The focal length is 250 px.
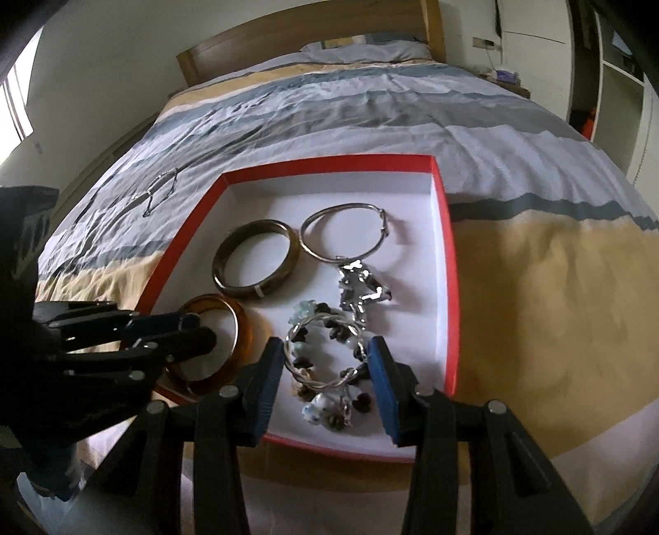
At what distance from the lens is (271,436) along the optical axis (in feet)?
0.30

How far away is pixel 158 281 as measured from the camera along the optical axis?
6.64 inches

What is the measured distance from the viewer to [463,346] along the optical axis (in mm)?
119

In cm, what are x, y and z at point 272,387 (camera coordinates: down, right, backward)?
(4.3, -2.1, -9.1)

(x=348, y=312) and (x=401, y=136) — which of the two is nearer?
(x=348, y=312)

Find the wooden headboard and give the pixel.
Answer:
[302,26]

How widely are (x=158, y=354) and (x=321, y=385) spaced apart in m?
0.09

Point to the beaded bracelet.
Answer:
(330, 408)

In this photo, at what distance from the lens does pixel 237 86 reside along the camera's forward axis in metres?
1.01

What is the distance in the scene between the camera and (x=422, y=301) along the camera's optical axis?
14.4cm

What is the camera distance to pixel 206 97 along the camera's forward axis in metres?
1.03

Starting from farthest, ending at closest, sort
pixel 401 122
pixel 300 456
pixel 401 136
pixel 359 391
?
pixel 401 122 → pixel 401 136 → pixel 359 391 → pixel 300 456

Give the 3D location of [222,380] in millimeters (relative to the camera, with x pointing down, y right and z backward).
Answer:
(63, -63, -136)

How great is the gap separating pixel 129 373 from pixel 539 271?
0.24 metres

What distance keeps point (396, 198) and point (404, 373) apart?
0.513 ft

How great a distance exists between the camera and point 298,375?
0.418ft

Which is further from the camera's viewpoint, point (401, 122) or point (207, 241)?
point (401, 122)

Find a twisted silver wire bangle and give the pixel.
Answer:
[325, 354]

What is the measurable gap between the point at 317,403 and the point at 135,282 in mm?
216

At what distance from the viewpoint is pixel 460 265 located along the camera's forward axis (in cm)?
14.8
